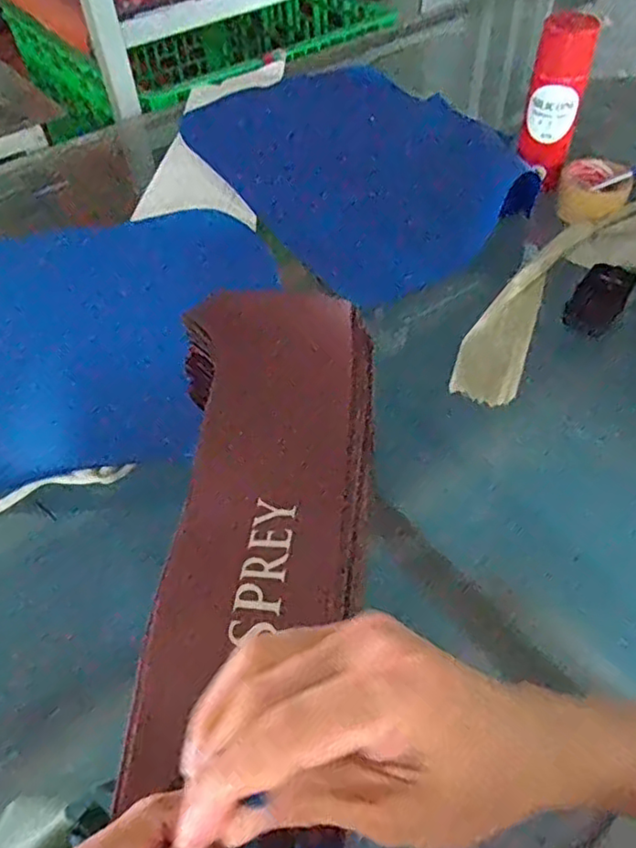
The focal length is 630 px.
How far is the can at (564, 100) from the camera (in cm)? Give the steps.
Edge pixels: (588, 13), (544, 190)
Actual size ≈ 23.2 cm
Size in pixels = √((588 - 544)² + (190 - 13)²) = 182 px
Distance = focal length · actual size / size in pixels = 630 · 23.2 / 182 = 80.3 cm
